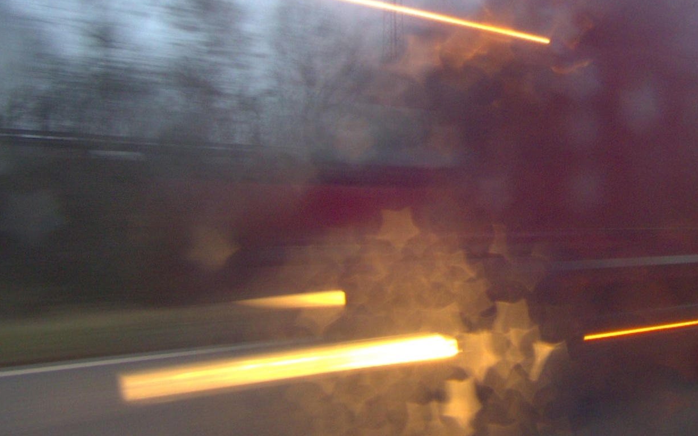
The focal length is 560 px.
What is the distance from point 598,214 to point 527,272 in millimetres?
700

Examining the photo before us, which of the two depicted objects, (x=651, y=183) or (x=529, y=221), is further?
(x=651, y=183)

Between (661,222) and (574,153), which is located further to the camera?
(661,222)

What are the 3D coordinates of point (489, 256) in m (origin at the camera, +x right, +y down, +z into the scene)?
(0.88, 0.23, 3.42)

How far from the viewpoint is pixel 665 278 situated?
3.96m

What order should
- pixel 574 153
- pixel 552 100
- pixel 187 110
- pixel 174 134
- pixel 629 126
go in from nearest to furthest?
pixel 574 153 < pixel 552 100 < pixel 629 126 < pixel 174 134 < pixel 187 110

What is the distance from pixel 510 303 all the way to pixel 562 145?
4.09 ft

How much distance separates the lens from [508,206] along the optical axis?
339 centimetres

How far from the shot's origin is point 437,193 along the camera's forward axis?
398 centimetres

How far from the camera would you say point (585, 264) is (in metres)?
3.55

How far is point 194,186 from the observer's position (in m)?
11.8

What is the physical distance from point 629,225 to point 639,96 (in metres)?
0.91

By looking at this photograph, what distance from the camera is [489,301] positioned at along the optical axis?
3506mm

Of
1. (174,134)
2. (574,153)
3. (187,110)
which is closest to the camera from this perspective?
(574,153)

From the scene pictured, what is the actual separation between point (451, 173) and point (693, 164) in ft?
5.86

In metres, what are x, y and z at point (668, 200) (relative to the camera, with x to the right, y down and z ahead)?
(2.42, -0.12, 3.95)

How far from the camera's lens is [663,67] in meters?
3.94

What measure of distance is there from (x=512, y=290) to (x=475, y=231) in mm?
437

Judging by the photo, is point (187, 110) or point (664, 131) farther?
point (187, 110)

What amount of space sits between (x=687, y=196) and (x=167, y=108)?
31.6ft

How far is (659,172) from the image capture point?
389 centimetres

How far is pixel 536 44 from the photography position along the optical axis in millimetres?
3519

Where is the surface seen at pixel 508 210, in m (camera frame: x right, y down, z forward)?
(1.00, -0.04, 3.39)
